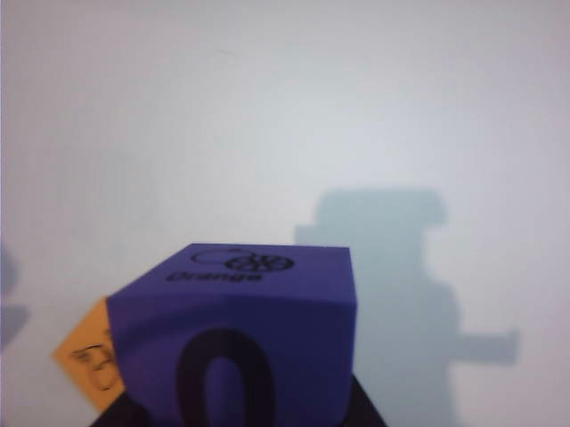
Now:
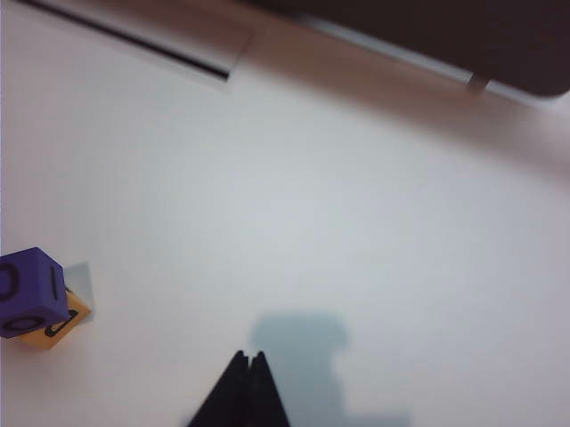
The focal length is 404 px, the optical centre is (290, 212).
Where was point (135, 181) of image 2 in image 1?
[208, 140]
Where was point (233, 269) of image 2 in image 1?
[371, 260]
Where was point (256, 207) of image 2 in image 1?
[394, 156]
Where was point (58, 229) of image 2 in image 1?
[121, 223]
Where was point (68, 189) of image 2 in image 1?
[123, 165]
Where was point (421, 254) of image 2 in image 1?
out of view
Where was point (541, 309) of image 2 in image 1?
out of view
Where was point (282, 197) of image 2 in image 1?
[435, 132]
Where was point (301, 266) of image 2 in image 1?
[483, 247]
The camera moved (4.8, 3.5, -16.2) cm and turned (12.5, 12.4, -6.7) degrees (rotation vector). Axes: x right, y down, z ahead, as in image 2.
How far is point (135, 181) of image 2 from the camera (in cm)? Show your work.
Match in image 1: (208, 140)
Lens distortion: small
Without the rotation = (208, 140) rotated by (-12.5, -12.4, 6.7) degrees = (118, 212)
Shift in y = 212 − 181 = 31 px
Pixels from centre = 212 − 212 = 0 px
Depth = (focal length × move down − pixels from centre × move ahead) / shift = (404 × 3.5 − 0 × (-16.2)) / 31 = (1414 − 0) / 31 = 1414 / 31 = 45.6 cm
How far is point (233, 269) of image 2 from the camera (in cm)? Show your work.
Match in image 1: (371, 260)
Lens distortion: small
Without the rotation = (371, 260) rotated by (-12.5, -12.4, 6.7) degrees = (273, 356)
Shift in y = 356 − 269 = 87 px
Pixels from centre = 356 − 212 = 144 px
Depth = (focal length × move down − pixels from centre × move ahead) / shift = (404 × 3.5 − 144 × (-16.2)) / 87 = (1414 − (-2332.8)) / 87 = 3746.8 / 87 = 43.1 cm
